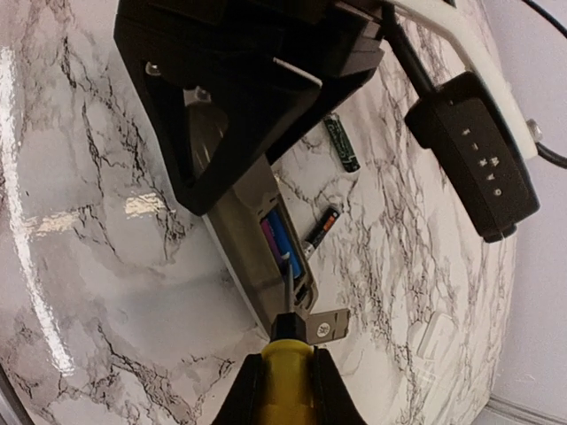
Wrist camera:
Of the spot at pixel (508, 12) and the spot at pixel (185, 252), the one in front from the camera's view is the spot at pixel (185, 252).
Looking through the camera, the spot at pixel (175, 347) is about 15.4 centimeters away.
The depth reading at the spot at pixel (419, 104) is 7.6 centimeters.
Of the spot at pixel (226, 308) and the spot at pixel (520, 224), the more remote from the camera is the spot at pixel (520, 224).
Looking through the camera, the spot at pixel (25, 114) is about 10.8 centimeters away.
